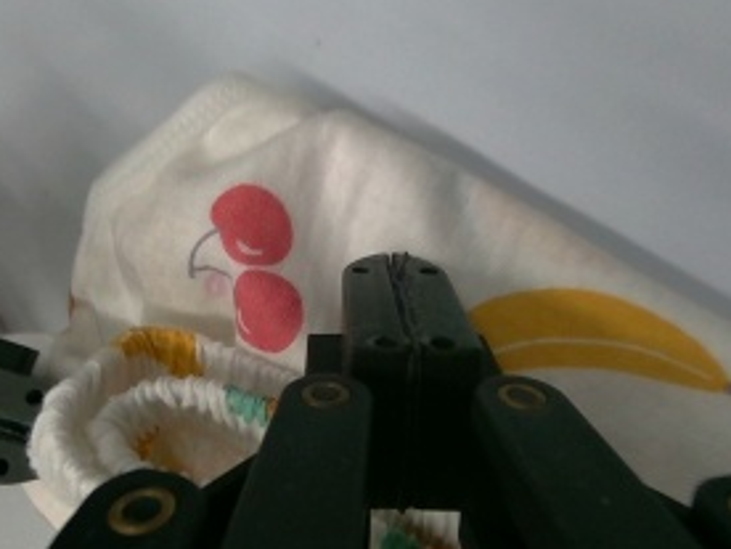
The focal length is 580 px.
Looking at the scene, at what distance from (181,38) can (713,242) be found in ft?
0.483

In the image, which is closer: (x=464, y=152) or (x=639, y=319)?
(x=639, y=319)

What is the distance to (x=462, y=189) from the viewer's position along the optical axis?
10.9 cm

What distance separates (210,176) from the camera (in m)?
0.112

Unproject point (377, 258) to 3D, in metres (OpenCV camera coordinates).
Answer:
(0.002, -0.003, 0.099)

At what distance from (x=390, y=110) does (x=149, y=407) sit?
0.087 meters

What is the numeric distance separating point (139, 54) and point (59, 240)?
0.063 metres

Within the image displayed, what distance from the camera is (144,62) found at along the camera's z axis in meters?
0.170

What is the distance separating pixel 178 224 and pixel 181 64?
0.077 meters

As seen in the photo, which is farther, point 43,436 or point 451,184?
point 451,184

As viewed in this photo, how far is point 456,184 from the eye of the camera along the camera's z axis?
10.9 cm

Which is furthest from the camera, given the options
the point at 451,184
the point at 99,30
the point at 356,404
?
the point at 99,30

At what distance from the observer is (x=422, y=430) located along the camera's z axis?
0.237ft

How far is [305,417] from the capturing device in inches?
2.36

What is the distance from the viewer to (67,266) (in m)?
0.170

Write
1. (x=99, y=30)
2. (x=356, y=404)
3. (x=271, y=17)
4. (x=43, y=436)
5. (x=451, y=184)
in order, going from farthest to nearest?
1. (x=99, y=30)
2. (x=271, y=17)
3. (x=451, y=184)
4. (x=43, y=436)
5. (x=356, y=404)

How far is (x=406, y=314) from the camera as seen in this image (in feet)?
0.254

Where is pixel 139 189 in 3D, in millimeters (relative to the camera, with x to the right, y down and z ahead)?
(-47, -18, 116)

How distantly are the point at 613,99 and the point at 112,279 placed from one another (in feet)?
0.359

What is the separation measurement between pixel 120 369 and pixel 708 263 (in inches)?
4.09

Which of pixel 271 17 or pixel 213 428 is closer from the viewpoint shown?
pixel 213 428

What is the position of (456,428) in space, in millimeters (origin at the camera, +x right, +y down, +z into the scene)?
(11, 19, 72)

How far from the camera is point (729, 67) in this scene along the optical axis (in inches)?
4.36
